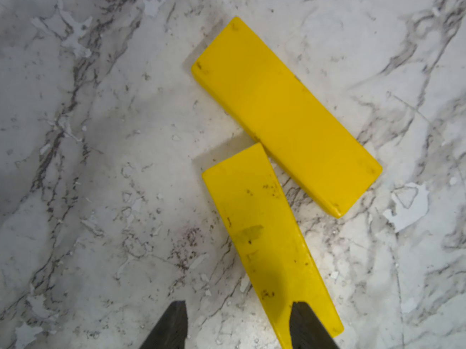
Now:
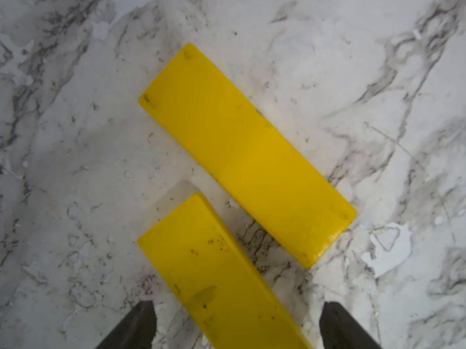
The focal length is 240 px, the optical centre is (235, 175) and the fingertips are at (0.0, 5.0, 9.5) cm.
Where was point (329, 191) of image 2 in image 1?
[359, 149]
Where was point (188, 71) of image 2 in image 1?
[235, 41]
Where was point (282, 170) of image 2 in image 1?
[317, 130]
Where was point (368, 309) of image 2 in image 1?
[389, 261]
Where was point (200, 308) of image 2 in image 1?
[246, 243]
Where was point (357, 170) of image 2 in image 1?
[380, 135]
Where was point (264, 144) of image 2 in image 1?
[302, 107]
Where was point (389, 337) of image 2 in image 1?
[408, 286]
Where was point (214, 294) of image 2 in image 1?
[259, 232]
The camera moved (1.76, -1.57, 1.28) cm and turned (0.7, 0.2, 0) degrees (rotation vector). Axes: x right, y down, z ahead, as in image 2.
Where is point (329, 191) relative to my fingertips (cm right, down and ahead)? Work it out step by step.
In image 1: (359, 149)
Lens distortion: small
With the camera's turn undone = (359, 149) rotated by (-0.7, -0.2, 0) degrees = (358, 152)
Disparity in y = 152 - 191 = -39 px
Pixels from centre = 152 - 175 = -23 px
Depth = (focal length * move down - pixels from centre * move ahead) / disparity = (240 * (-1.57) - (-23) * 1.28) / (-39) = (-376.8 - (-29.44)) / (-39) = -347.36 / (-39) = 8.9 cm
Right of the camera = (x - centre x) * depth / focal length = (329 - 235) * 8.9 / 240 = 3.5 cm
Down from the camera = (y - centre y) * depth / focal length = (191 - 175) * 8.9 / 240 = 0.6 cm
Offset = (right, down, depth) - fingertips = (3.5, 0.6, 8.9) - (0.0, 5.0, 9.5) = (3.5, -4.4, -0.6) cm
Between the fingers? no
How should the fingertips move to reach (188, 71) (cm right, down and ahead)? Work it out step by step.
In image 1: (235, 41)
Lens distortion: small
With the camera's turn undone = (235, 41) rotated by (-0.7, -0.2, 0) degrees = (234, 45)
Disparity in x = 234 - 188 = 46 px
Pixels from centre = 234 - 235 = -1 px
Depth = (focal length * move right - pixels from centre * move ahead) / disparity = (240 * 1.76 - (-1) * 1.28) / 46 = (422.4 - (-1.28)) / 46 = 423.68 / 46 = 9.2 cm
Right of the camera ≈ -1.8 cm
Down from the camera ≈ -3.8 cm
Offset = (right, down, depth) - fingertips = (-1.8, -3.8, 9.2) - (0.0, 5.0, 9.5) = (-1.8, -8.8, -0.3) cm
Between the fingers? no
